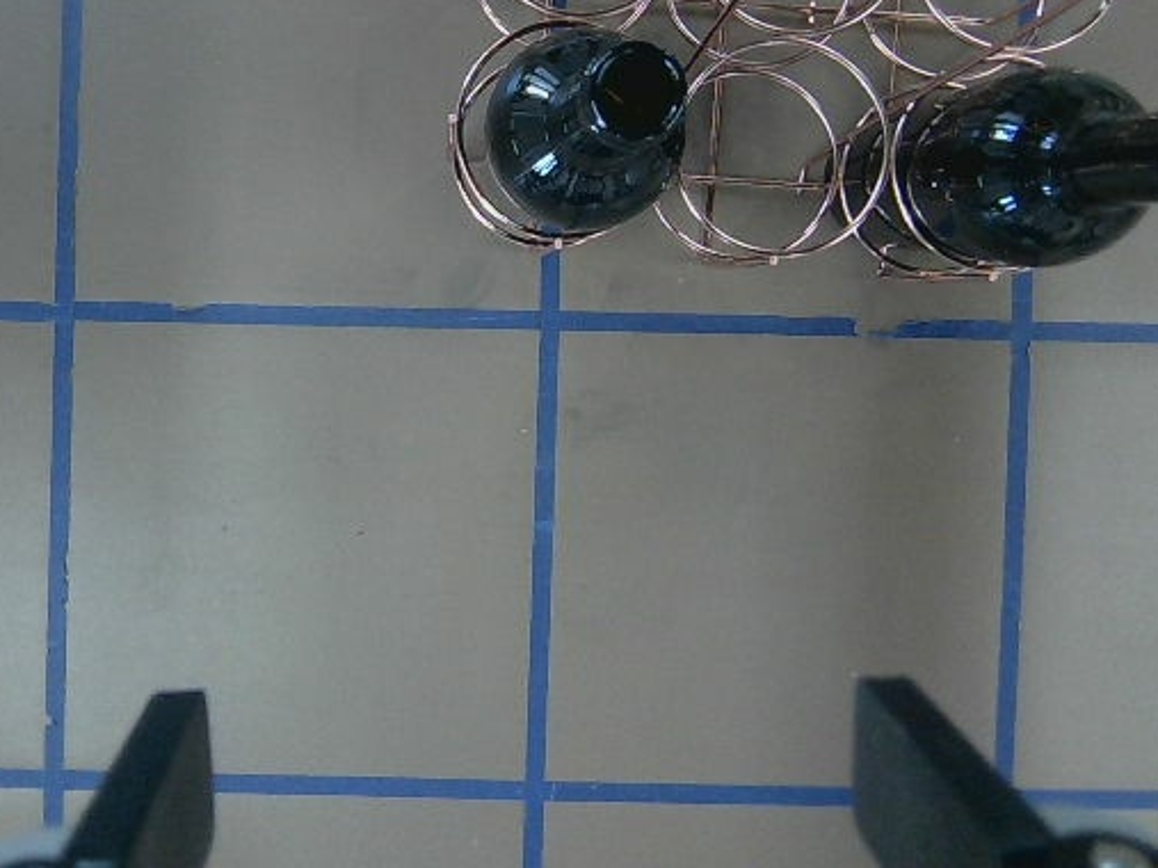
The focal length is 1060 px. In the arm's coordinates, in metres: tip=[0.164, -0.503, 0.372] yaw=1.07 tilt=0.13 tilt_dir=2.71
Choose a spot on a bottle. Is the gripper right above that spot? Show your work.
Bottle: at (585, 113)
Where the gripper would land: (480, 463)
Offset right in the image ~ 0.026 m
Offset up in the image ~ 0.118 m
Image right, in the arm's axes = (cos(yaw), sin(yaw)) = (cos(1.07), sin(1.07)) = (0.480, 0.877)
Image up, in the arm's axes = (-sin(yaw), cos(yaw)) = (-0.877, 0.480)
Move = offset right * image right + offset up * image up = 0.026 * (0.480, 0.877) + 0.118 * (-0.877, 0.480) = (-0.091, 0.079) m
Goal = tip + move = (0.164, -0.503) + (-0.091, 0.079) = (0.073, -0.424) m
Length of the move = sqrt((-0.091)**2 + 0.079**2) = 0.121 m
Lined up (within 0.02 m)? 0.121 >= 0.02, so no
